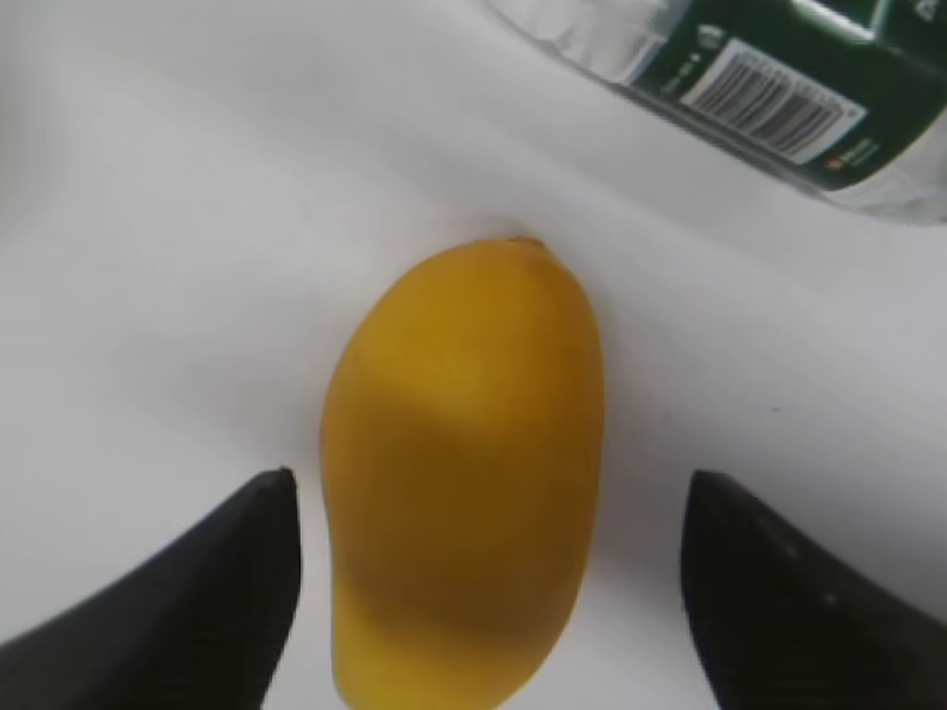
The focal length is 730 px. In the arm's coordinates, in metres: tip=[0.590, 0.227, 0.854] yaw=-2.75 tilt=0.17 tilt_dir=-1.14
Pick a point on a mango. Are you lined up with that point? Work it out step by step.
Mango: pixel (468, 474)
Spot straight below the gripper: (486, 458)
Offset right in the image: about -0.003 m
Offset up in the image: about -0.003 m
Image right, in the arm's axes = (cos(yaw), sin(yaw)) = (cos(-2.75), sin(-2.75)) = (-0.924, -0.382)
Image up, in the arm's axes = (-sin(yaw), cos(yaw)) = (0.382, -0.924)
Move = offset right * image right + offset up * image up = -0.003 * (-0.924, -0.382) + (-0.003) * (0.382, -0.924) = (0.002, 0.004) m
Goal = tip + move = (0.590, 0.227) + (0.002, 0.004) = (0.592, 0.231) m
Length of the move = sqrt(0.002^2 + 0.004^2) = 0.004 m
Lined up (within 0.02 m)? 0.004 < 0.02, so yes
